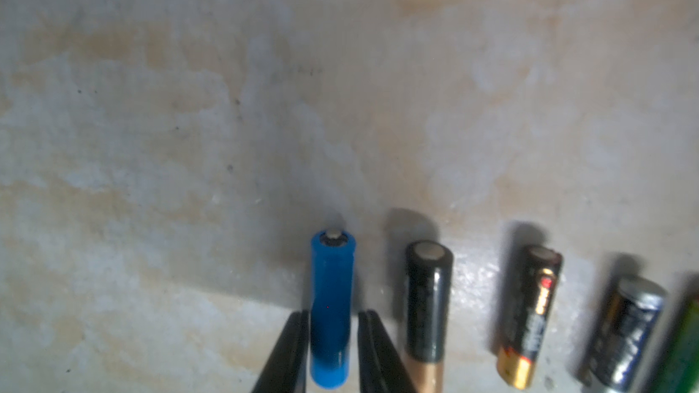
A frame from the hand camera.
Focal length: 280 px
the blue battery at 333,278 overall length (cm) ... 5
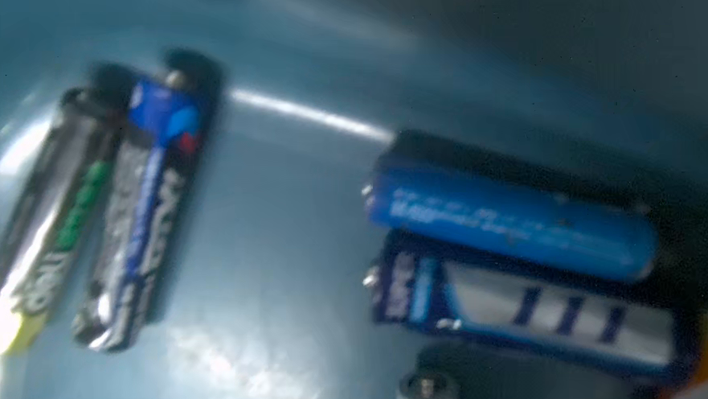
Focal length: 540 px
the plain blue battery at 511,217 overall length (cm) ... 4
